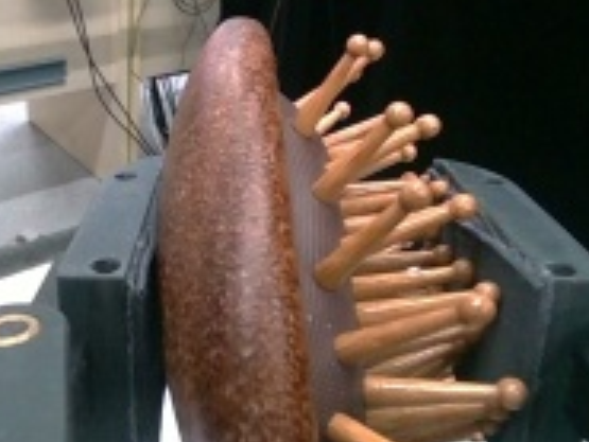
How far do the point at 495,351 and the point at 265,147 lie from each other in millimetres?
38

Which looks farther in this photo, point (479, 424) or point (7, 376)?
point (479, 424)

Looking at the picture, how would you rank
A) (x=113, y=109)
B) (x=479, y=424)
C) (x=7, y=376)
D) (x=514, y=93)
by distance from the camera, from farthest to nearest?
(x=113, y=109) > (x=514, y=93) > (x=479, y=424) > (x=7, y=376)

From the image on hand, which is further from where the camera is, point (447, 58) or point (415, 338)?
point (447, 58)

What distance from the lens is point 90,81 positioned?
1.587m

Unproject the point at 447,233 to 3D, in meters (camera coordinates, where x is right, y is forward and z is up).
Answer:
(0.021, 0.099, -0.002)

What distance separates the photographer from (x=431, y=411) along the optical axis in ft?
0.283

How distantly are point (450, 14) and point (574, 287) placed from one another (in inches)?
55.43

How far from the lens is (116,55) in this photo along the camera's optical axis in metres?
1.592

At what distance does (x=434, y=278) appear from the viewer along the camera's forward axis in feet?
0.315

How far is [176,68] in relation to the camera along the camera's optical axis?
68.45 inches

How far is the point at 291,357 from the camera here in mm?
69

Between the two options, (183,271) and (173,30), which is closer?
(183,271)

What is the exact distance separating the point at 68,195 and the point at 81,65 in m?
0.389

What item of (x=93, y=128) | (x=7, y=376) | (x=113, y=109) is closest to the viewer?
(x=7, y=376)

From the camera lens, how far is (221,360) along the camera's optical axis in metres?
0.069

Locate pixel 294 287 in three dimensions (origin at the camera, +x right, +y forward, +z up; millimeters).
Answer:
(0, 72, -7)

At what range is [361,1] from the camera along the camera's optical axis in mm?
1503

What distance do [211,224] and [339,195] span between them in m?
0.030

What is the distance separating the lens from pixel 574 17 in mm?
1209

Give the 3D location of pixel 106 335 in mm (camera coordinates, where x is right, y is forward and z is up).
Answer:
(-21, 76, -13)

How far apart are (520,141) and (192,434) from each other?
54.19 inches

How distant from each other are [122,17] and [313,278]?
1593 mm
